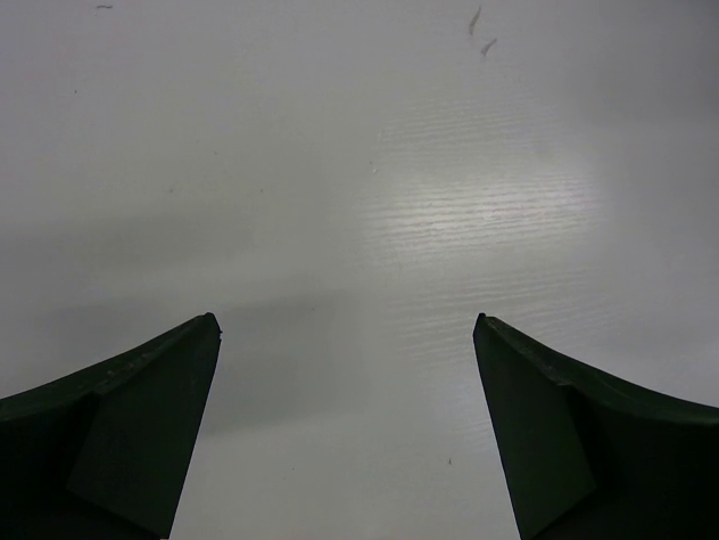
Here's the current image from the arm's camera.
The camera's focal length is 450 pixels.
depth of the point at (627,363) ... 29 cm.
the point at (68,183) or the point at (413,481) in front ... The point at (68,183).
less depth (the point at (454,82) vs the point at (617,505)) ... The point at (617,505).
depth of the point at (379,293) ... 27 cm.
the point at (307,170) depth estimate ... 26 cm.
